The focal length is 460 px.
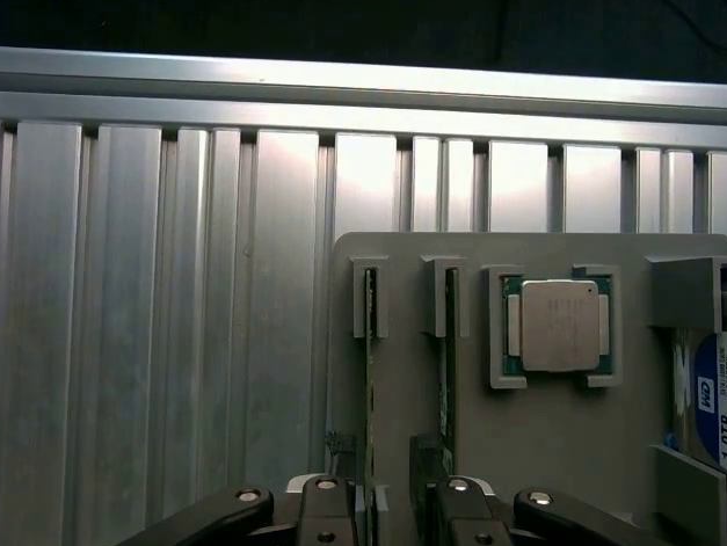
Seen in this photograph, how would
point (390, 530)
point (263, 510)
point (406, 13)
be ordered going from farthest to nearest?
point (406, 13) → point (390, 530) → point (263, 510)

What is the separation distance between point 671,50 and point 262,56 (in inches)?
40.56

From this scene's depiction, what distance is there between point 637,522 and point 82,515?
27.5 cm

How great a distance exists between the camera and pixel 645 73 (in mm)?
1149

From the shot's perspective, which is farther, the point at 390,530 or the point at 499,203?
the point at 499,203

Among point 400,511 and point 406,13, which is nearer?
point 400,511

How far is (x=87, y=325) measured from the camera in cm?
22.4

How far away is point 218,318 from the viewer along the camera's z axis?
22.8cm

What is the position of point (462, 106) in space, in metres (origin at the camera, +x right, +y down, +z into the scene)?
(0.052, -0.088, 0.242)

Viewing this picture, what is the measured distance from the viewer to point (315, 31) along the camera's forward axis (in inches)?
43.18

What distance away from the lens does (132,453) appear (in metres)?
0.221

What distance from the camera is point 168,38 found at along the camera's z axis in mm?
1070

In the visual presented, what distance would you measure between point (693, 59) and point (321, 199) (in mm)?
1367

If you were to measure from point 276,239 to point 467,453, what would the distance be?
0.466 feet

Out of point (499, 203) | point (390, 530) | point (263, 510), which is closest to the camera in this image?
point (263, 510)

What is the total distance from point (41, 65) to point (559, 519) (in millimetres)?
288

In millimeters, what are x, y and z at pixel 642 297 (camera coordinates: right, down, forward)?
(142, 12, 231)

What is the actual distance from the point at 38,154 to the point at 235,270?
0.115 m

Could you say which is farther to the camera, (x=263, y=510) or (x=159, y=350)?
(x=159, y=350)

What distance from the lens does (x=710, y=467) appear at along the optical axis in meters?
0.199

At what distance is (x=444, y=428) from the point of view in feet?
0.688

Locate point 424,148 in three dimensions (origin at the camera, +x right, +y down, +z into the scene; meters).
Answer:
(0.032, -0.064, 0.237)

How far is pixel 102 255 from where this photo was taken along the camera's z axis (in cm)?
22.6
